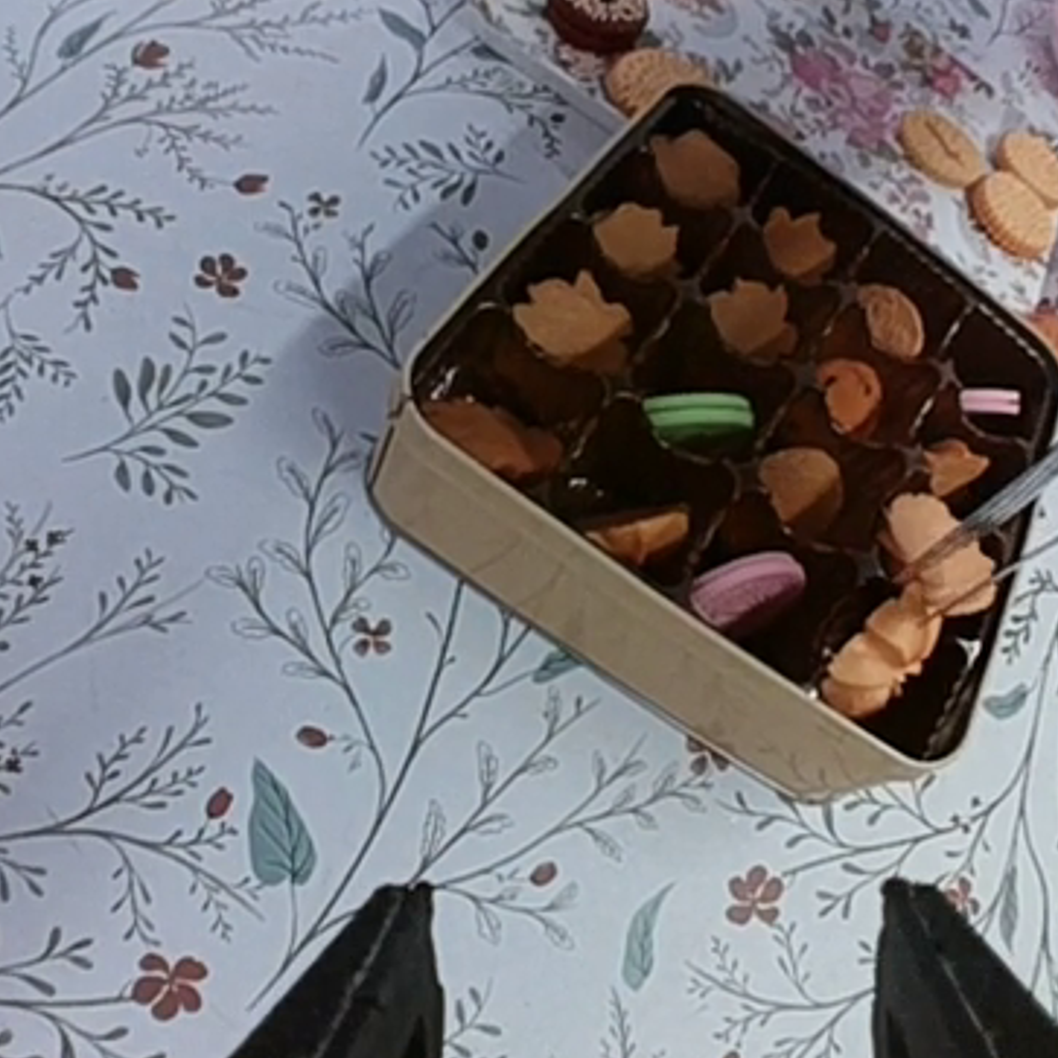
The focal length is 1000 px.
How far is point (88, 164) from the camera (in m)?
0.286
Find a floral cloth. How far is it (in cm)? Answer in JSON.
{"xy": [103, 698], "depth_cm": 22.2}
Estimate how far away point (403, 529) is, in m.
0.272
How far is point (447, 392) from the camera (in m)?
0.267
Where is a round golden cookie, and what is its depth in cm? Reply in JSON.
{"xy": [934, 144], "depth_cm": 45.9}
